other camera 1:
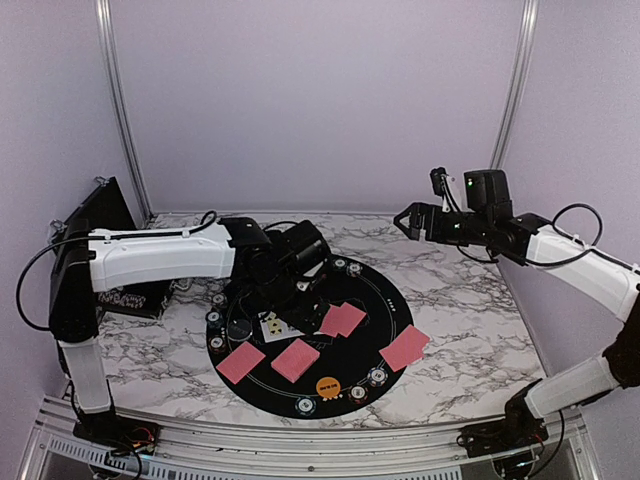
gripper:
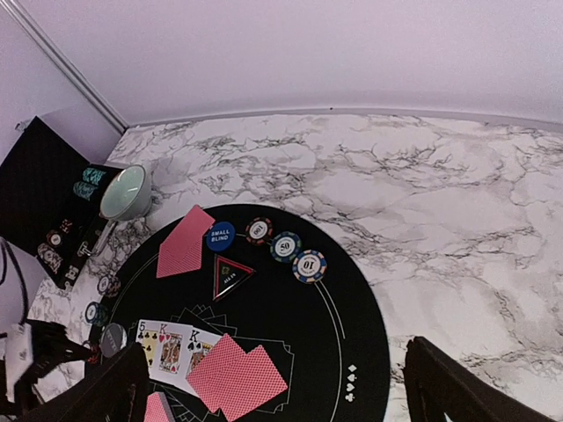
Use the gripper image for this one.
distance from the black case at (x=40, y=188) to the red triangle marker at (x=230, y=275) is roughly 59.6 cm
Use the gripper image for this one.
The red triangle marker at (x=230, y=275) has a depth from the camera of 39.8 cm.
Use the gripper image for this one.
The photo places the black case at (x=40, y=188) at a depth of 61.3 cm.
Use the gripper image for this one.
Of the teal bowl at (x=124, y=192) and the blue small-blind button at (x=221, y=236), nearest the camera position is the blue small-blind button.
